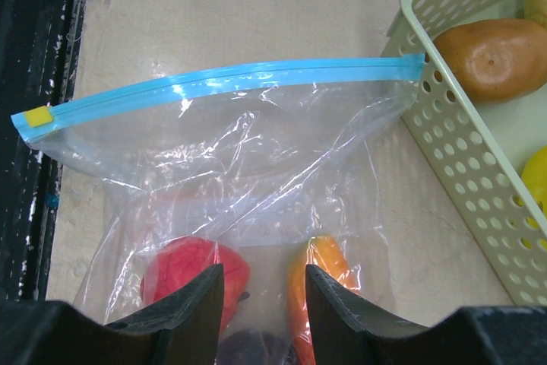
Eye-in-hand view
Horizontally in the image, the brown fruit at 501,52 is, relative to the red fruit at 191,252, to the right.
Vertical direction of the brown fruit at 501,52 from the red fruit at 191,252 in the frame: up
